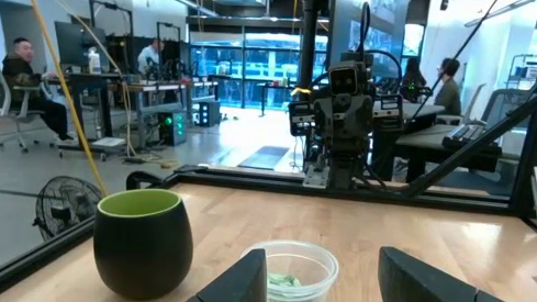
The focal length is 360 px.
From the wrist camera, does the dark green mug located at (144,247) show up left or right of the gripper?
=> Left, no doubt.
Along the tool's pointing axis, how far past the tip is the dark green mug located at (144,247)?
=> The dark green mug located at (144,247) is 8.7 in ahead.
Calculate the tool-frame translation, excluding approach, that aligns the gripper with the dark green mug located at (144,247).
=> Aligning the claw with the dark green mug located at (144,247) in the end effector's frame takes 6.1 in to the left and 4.5 in down.
